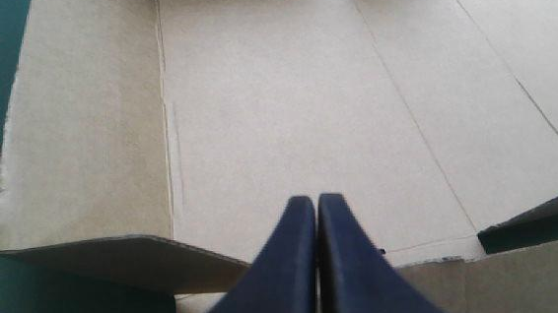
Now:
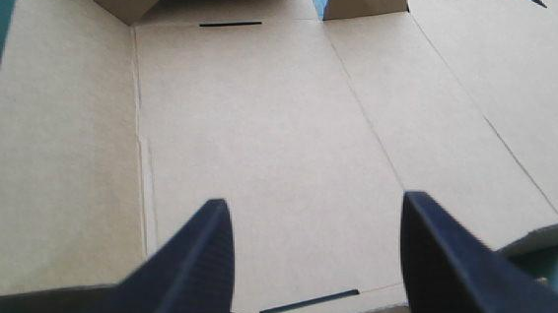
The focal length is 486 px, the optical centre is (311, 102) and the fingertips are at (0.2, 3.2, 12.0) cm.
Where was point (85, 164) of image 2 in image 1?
[111, 125]
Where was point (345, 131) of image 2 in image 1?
[371, 94]
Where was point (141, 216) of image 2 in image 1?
[167, 176]
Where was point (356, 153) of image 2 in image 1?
[382, 115]
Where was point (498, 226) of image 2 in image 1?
[528, 188]
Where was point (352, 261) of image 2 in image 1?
[378, 221]
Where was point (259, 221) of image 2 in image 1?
[285, 182]
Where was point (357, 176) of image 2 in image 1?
[383, 139]
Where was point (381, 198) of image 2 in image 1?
[407, 160]
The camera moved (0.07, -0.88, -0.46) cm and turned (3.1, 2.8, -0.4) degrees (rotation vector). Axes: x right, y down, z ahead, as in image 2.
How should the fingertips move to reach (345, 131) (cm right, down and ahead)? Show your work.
Match in image 1: (371, 94)
Lens distortion: small, but there's too little parallax to triangulate reliably
Estimated depth ≈ 38.6 cm
Right of the camera = (x − centre x) × depth ÷ focal length = (345 − 311) × 38.6 ÷ 486 = 2.7 cm
Down from the camera = (y − centre y) × depth ÷ focal length = (131 − 102) × 38.6 ÷ 486 = 2.3 cm
Offset = (right, down, depth) − fingertips = (2.7, 2.3, 38.6) − (0.2, 3.2, 12.0) = (2.5, -0.9, 26.6) cm
Between the fingers? no
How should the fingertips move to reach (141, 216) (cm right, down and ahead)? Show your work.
Match in image 1: (167, 176)
Lens distortion: small, but there's too little parallax to triangulate reliably
Estimated depth ≈ 30.8 cm
Right of the camera = (x − centre x) × depth ÷ focal length = (141 − 311) × 30.8 ÷ 486 = -10.8 cm
Down from the camera = (y − centre y) × depth ÷ focal length = (216 − 102) × 30.8 ÷ 486 = 7.2 cm
Offset = (right, down, depth) − fingertips = (-10.8, 7.2, 30.8) − (0.2, 3.2, 12.0) = (-11.0, 4.0, 18.8) cm
Between the fingers? no
